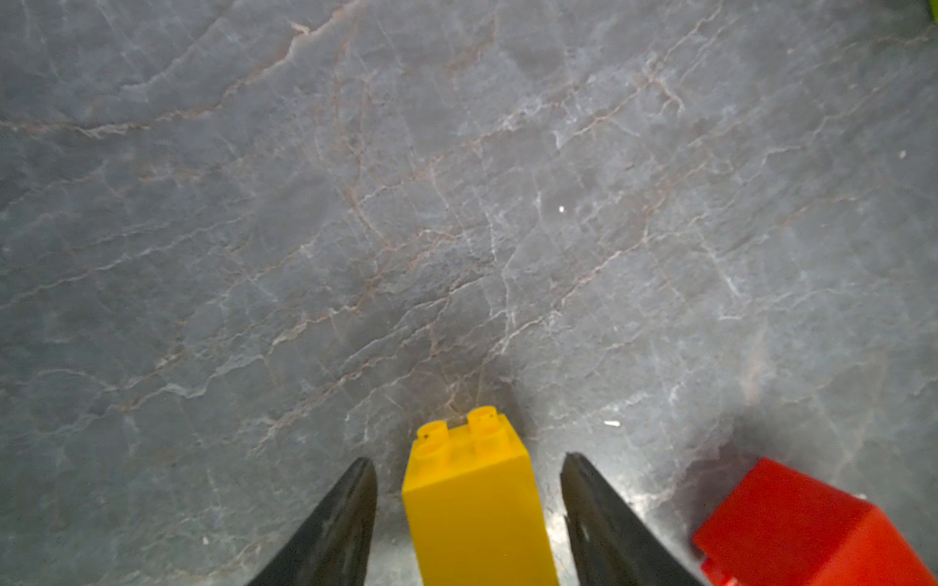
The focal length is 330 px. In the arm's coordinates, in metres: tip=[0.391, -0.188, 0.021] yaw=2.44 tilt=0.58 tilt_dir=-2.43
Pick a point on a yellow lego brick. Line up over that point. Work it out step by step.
Yellow lego brick: pixel (471, 497)
Spot straight below the gripper: (466, 481)
Gap right in the image ≈ 0.000 m
Gap up in the image ≈ 0.004 m
Image right, in the arm's axes = (cos(yaw), sin(yaw)) = (cos(2.44), sin(2.44)) = (-0.764, 0.645)
Image up, in the arm's axes = (-sin(yaw), cos(yaw)) = (-0.645, -0.764)
Move = gap right × image right + gap up × image up = 0.000 × (-0.764, 0.645) + 0.004 × (-0.645, -0.764) = (-0.003, -0.003) m
Goal = tip + move = (0.391, -0.188) + (-0.003, -0.003) = (0.388, -0.191) m
Length of the move = √((-0.003)² + (-0.003)²) = 0.004 m
Already lined up (within 0.02 m)? 0.004 < 0.02, so yes
